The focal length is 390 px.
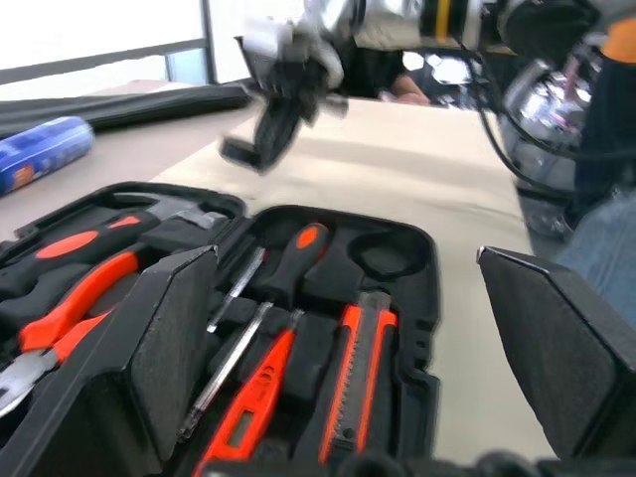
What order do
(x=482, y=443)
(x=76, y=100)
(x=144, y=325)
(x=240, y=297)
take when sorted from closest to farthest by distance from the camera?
(x=144, y=325) < (x=482, y=443) < (x=240, y=297) < (x=76, y=100)

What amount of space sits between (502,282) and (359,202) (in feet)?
0.991

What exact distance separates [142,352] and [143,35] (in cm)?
130.7

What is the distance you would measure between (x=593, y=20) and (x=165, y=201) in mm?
368

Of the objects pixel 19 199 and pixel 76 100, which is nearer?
pixel 19 199

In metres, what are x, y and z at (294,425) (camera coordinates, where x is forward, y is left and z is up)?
(0.181, 0.010, -0.085)

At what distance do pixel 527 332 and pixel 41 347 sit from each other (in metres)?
0.217

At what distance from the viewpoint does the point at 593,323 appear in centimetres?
6.3

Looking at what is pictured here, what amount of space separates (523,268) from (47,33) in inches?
44.39

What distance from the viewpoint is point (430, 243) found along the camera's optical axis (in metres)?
0.273

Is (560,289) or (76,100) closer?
(560,289)

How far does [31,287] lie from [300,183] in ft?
0.854

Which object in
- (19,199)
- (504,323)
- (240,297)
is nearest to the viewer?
(504,323)

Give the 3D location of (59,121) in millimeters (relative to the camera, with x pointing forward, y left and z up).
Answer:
(457, 304, 143)

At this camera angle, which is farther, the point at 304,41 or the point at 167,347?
the point at 304,41

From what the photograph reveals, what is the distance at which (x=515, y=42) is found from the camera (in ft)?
1.027

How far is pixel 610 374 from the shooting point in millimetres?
58

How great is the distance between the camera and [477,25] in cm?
31.1

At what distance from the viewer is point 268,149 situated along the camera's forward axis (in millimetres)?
312

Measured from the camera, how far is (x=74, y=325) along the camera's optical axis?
210 mm

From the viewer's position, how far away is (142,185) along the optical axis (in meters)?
0.345

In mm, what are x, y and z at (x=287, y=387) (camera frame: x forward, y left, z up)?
(188, 14, -70)

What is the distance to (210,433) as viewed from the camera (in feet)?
0.558
